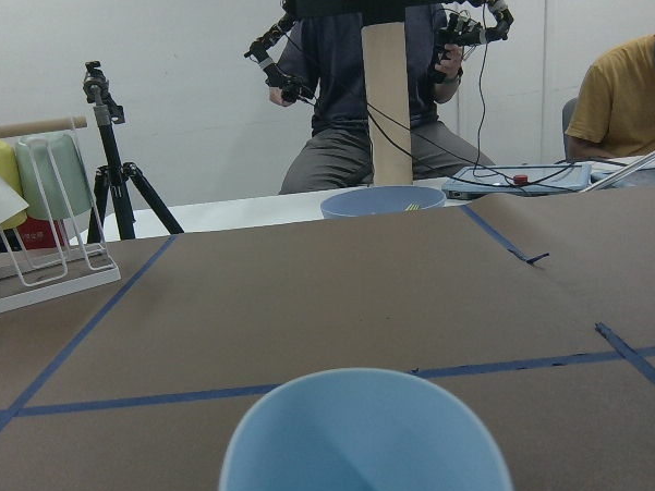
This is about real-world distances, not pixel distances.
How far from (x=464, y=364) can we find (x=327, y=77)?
1.437 m

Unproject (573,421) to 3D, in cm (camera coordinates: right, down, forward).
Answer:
(13.1, 9.4, 26.8)

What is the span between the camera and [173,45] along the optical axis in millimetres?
2300

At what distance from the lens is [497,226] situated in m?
0.595

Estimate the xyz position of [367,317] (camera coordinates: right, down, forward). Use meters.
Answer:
(0.033, 0.058, 0.408)

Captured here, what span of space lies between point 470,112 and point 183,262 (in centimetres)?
219.2

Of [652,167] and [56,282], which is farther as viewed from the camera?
[652,167]

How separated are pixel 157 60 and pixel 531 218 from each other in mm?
2147

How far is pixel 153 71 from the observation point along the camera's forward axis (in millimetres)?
2334

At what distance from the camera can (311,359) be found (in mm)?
356

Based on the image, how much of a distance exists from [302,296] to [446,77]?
1.213 m

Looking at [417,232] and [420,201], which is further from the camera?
[420,201]

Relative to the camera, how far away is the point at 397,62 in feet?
3.983

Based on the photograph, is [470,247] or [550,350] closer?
[550,350]

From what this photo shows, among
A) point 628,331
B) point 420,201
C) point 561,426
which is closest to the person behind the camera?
point 561,426

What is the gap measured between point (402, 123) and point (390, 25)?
22.4cm

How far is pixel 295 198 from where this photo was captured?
1.309 m

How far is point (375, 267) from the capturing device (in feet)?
1.675

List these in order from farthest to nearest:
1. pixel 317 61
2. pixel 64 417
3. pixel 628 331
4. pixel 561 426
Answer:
pixel 317 61 > pixel 628 331 > pixel 64 417 > pixel 561 426

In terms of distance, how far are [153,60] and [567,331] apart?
236.5 centimetres

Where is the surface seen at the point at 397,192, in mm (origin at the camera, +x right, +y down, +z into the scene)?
(120, -92, 877)

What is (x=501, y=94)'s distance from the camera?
2.470m

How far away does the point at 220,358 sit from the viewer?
37.0 centimetres
